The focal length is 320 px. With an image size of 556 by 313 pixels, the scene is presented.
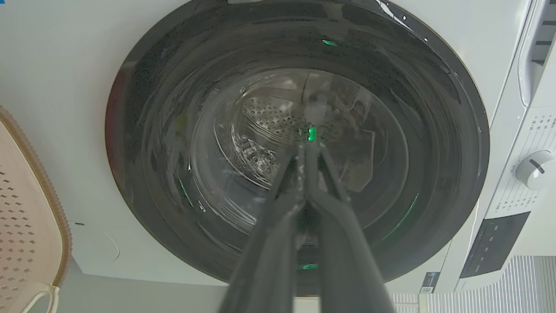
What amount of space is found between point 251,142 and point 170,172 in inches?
4.85

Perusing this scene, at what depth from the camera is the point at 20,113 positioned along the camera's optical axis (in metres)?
0.489

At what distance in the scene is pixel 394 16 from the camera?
306 millimetres

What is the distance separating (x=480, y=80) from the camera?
35.8cm

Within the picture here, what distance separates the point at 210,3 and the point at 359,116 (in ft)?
0.745

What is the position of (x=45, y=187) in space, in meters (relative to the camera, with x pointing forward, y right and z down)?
(0.466, -0.317, 0.042)

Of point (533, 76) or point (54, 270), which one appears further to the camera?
point (54, 270)

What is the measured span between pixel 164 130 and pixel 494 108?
0.436m

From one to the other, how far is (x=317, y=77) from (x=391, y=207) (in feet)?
0.734

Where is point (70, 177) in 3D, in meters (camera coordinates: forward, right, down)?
(0.545, -0.332, 0.032)

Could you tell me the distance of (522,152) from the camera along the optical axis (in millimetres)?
428

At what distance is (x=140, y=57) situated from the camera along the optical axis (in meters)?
0.368

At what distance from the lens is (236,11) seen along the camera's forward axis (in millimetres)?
323

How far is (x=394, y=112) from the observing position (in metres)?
0.376

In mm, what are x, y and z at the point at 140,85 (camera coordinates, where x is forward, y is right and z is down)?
(391, -163, -85)

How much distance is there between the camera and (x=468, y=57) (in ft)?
1.113

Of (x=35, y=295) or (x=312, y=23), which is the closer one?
(x=312, y=23)

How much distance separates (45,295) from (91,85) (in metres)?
0.299

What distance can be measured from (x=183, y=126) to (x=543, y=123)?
0.496 metres

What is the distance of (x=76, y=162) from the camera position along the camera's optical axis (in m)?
0.524

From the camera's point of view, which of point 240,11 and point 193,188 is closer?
point 240,11
